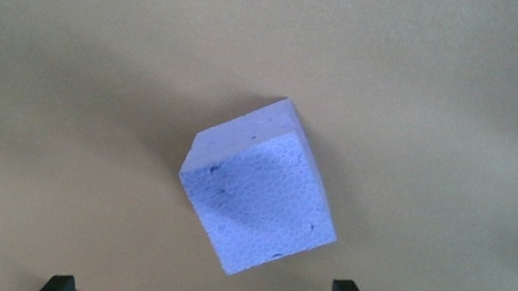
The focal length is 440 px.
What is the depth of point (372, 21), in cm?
23.3
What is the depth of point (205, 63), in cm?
24.6
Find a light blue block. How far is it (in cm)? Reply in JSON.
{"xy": [252, 182], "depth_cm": 20.0}
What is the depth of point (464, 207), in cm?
26.6
